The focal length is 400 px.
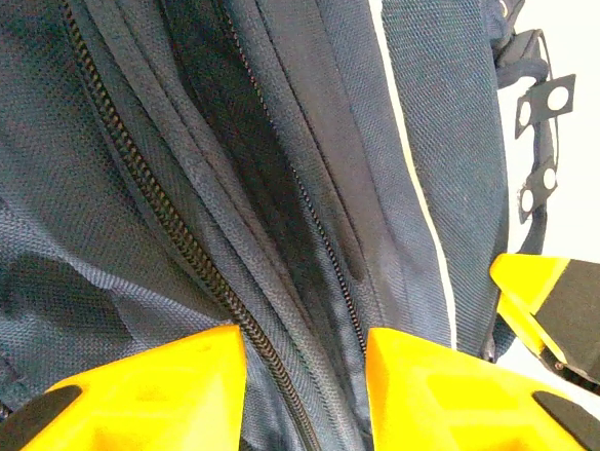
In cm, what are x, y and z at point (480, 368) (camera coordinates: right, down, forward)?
(3.3, 2.6, 7.2)

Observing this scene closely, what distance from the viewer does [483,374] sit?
70mm

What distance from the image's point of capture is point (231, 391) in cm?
7.9

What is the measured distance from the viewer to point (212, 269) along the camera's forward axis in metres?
0.088

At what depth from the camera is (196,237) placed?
0.086m

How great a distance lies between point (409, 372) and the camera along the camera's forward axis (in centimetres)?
7.0

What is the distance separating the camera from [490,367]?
7.2cm

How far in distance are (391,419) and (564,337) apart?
169mm

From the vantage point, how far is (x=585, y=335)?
193mm

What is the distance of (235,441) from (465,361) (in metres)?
0.050

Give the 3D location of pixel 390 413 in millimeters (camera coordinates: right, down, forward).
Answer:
(17, 34, 73)

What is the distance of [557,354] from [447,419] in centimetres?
18.1

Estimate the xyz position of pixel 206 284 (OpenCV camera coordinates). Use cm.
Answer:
(-2.1, 1.3, 8.9)

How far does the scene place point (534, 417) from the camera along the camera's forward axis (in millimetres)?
58

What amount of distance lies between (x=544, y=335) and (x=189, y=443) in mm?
205

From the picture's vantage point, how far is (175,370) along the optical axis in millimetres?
72
